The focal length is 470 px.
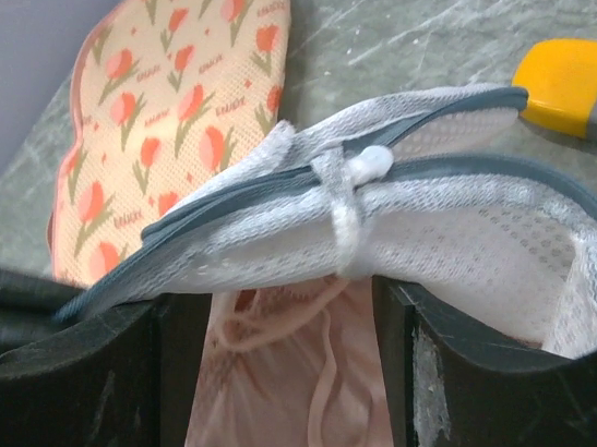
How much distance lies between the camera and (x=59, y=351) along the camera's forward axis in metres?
0.079

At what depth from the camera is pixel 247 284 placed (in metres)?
0.116

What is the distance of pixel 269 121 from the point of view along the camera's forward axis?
0.965 feet

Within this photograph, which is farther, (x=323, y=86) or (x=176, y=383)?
(x=323, y=86)

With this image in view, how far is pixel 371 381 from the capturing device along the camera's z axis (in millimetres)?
199

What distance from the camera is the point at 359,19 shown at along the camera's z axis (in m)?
0.326

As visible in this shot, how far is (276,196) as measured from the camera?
0.115 metres

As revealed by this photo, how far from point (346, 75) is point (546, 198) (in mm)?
222

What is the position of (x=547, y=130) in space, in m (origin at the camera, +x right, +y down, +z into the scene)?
(0.129, -0.048, 0.240)

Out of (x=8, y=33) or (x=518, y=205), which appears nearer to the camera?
(x=518, y=205)

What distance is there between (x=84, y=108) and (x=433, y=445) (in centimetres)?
37.1

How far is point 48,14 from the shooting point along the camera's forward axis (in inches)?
18.69

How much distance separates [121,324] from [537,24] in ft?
0.898

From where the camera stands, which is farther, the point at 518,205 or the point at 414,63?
the point at 414,63

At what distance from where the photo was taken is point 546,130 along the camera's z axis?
0.240 metres

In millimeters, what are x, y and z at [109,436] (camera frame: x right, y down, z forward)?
(-30, 34, 77)

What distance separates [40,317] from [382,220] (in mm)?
78

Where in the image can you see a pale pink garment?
[297,391]
